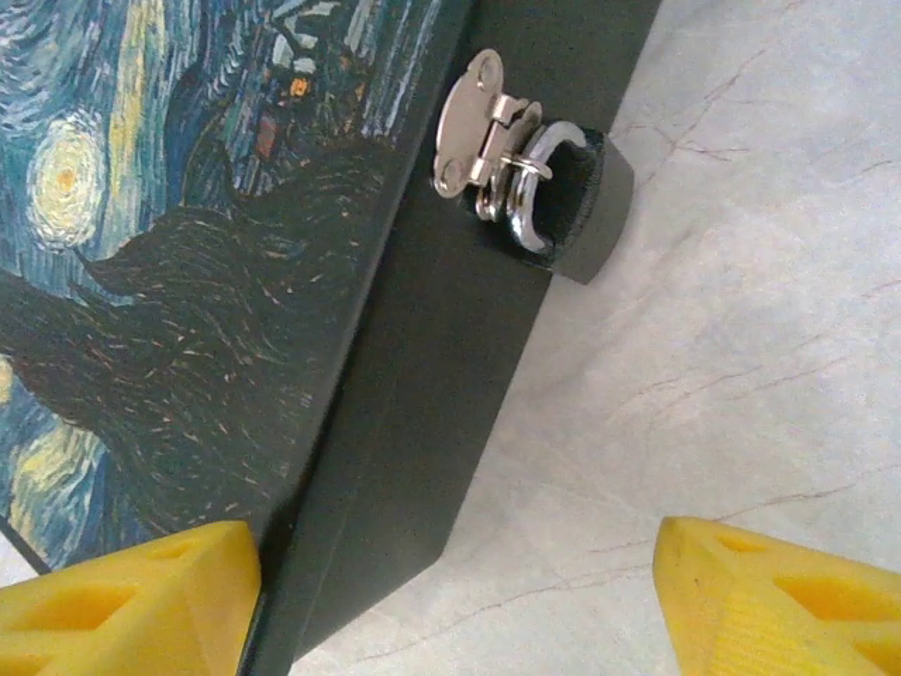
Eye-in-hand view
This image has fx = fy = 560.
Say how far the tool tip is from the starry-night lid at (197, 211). 7.6 cm.
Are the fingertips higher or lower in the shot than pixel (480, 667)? Higher.
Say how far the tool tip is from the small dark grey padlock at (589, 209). 7.3 cm.
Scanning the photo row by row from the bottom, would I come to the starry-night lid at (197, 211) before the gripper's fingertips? No.
